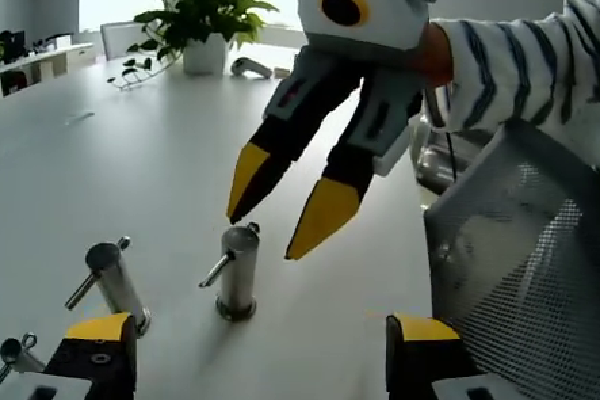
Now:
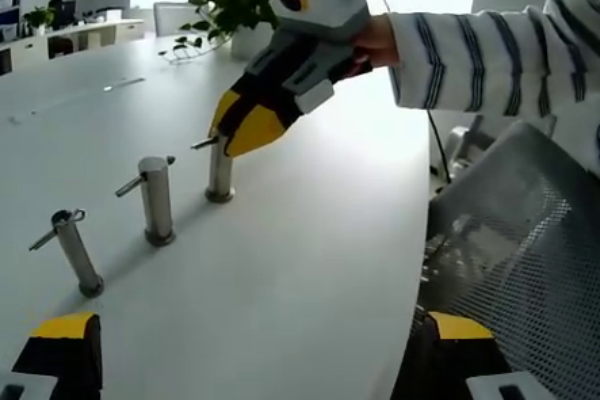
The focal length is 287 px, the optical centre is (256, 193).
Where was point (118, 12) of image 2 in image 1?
[68, 39]
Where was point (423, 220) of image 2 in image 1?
[422, 238]
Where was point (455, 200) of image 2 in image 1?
[452, 210]
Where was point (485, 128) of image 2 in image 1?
hidden
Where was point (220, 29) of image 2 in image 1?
[169, 46]
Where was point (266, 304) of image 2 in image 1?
[272, 388]
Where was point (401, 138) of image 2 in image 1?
hidden
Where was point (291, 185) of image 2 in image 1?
[273, 226]
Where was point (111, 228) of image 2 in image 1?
[77, 318]
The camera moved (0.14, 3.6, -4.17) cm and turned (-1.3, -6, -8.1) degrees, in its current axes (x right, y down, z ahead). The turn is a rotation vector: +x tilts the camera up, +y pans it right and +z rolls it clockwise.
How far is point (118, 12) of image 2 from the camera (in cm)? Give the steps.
In image 1: (68, 39)
Lens distortion: too large to triangulate
Depth by eye ≈ 289.1 cm
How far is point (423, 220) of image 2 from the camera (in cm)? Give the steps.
In image 1: (422, 238)
Lens distortion: too large to triangulate
Depth by eye ≈ 27.5 cm
